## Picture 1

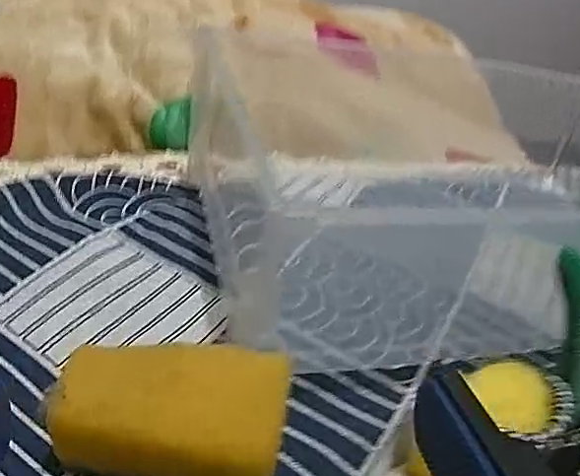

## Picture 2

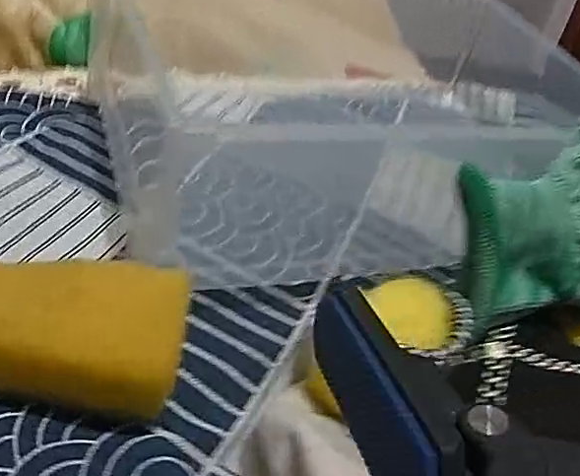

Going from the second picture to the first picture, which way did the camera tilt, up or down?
Up

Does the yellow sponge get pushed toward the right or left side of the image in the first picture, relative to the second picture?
Right

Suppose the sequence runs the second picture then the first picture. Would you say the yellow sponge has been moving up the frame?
No

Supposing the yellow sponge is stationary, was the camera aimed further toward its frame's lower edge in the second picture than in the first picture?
Yes

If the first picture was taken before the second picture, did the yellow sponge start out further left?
No

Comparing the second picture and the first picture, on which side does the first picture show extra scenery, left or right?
Left

